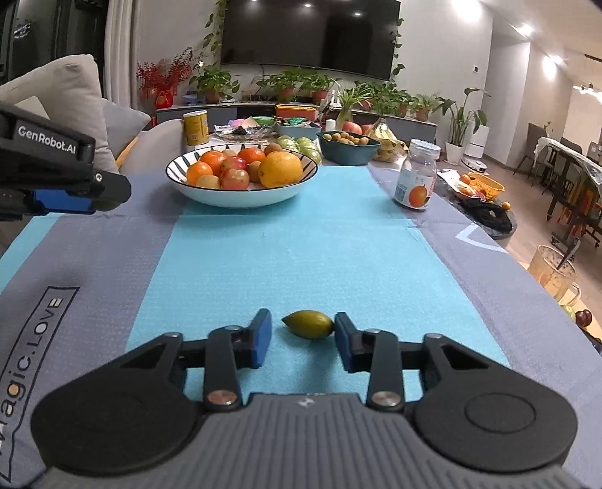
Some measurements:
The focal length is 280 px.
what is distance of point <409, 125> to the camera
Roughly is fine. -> approx. 2507 mm
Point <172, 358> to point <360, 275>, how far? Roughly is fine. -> approx. 173 mm
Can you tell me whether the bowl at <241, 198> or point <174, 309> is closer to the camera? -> point <174, 309>
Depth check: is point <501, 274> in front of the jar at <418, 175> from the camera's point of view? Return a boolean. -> true
